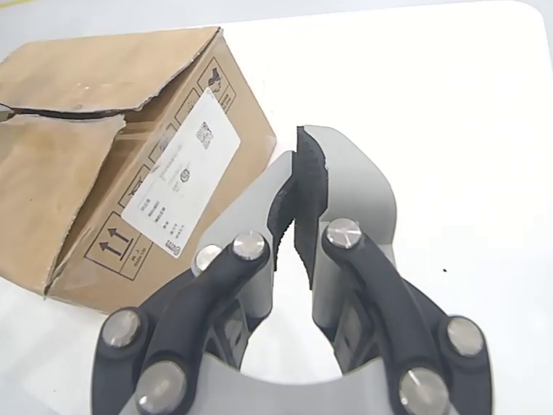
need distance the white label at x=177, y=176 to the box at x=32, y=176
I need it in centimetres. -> 10.4 centimetres
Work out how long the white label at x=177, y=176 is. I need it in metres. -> 0.125 metres
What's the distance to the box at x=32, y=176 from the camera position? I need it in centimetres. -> 25.7 centimetres
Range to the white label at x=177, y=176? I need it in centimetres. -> 28.4 centimetres
